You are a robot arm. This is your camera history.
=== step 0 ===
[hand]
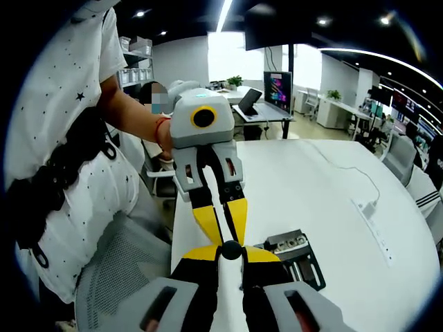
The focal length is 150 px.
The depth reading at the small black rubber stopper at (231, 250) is 107 mm.
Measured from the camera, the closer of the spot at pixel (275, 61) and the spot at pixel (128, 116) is the spot at pixel (128, 116).
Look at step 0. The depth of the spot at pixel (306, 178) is 469 mm.
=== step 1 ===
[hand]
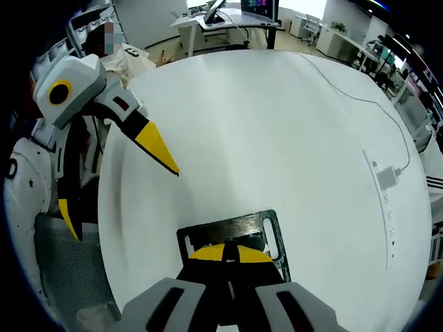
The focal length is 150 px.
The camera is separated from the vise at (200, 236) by 145 mm.
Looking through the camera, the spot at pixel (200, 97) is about 274 mm away.
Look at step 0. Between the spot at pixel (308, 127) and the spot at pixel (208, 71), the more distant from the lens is the spot at pixel (208, 71).
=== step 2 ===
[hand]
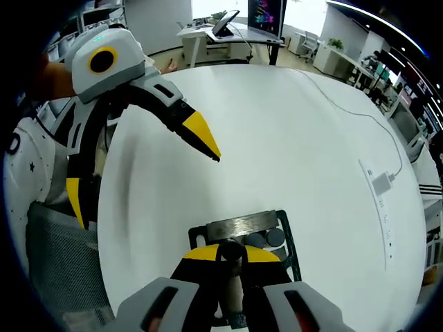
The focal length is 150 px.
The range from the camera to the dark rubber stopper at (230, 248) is 113 mm.
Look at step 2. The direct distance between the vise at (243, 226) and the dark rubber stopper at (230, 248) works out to 39 mm.
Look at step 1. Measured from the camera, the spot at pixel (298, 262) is 163 mm away.
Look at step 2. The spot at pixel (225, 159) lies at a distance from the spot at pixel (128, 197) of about 176 mm.
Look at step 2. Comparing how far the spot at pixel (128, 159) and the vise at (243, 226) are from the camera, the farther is the spot at pixel (128, 159).
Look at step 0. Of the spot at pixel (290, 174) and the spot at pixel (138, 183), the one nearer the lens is the spot at pixel (138, 183).
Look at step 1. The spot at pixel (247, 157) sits 221 mm from the camera.
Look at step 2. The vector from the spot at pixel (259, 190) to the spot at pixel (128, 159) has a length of 243 mm.
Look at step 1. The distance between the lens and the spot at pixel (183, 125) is 249 mm.
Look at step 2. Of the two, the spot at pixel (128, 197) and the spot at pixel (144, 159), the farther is the spot at pixel (144, 159).
